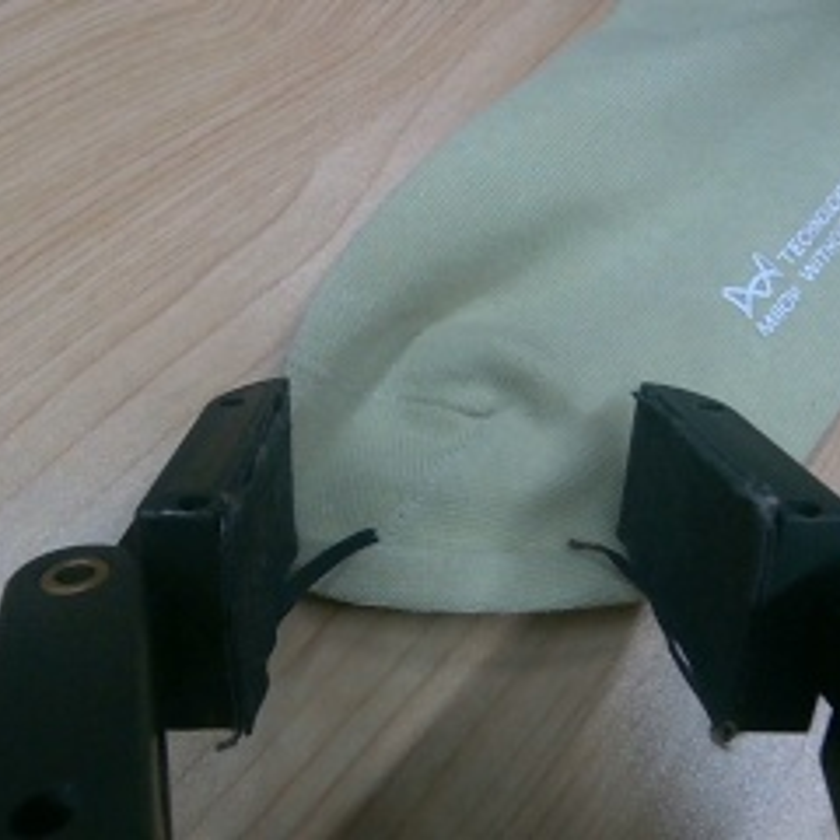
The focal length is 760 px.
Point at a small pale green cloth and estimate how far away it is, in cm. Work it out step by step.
Location: (673, 225)
Edges: (539, 76), (826, 424)
Size in pixels = sqrt((826 - 539)^2 + (424 - 76)^2) = 451 px
Real size ≈ 7.8 cm
Distance = focal length * real size / size in pixels = 760 * 7.8 / 451 = 13.1 cm
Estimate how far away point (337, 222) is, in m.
0.131
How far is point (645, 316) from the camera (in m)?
0.104
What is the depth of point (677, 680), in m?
0.101
